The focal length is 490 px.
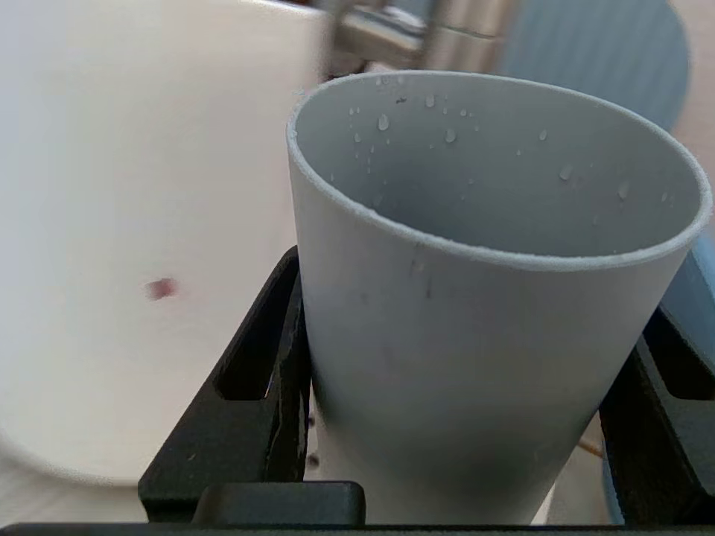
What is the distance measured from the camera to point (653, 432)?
2.69 inches

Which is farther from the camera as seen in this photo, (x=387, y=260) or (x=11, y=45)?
(x=11, y=45)

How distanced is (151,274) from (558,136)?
156 millimetres

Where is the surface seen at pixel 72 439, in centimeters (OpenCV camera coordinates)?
(-13.9, 8.5, 25.2)

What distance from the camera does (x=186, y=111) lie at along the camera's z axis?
16.3 cm

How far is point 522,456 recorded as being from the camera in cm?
7.7

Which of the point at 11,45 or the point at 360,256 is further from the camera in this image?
the point at 11,45

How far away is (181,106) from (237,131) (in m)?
0.02

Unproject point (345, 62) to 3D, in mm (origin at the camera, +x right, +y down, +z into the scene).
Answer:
(-3, -76, 180)

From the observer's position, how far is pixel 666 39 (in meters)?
0.89

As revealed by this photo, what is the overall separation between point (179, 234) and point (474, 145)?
12.0cm

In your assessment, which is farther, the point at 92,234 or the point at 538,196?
the point at 92,234

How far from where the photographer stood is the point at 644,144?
0.273ft

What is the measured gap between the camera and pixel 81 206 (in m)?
0.18

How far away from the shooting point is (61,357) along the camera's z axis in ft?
0.73

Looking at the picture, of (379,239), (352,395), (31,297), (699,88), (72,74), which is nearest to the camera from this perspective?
(379,239)

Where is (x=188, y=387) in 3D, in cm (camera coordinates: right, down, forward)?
(-7.6, 5.5, 22.9)

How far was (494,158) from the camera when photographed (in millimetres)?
109

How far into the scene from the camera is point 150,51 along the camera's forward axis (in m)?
0.15

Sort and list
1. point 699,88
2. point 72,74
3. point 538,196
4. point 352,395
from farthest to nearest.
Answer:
point 699,88
point 72,74
point 538,196
point 352,395

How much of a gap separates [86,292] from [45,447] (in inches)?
4.68

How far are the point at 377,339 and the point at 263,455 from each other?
0.02 metres

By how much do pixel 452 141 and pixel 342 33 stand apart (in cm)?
9.1
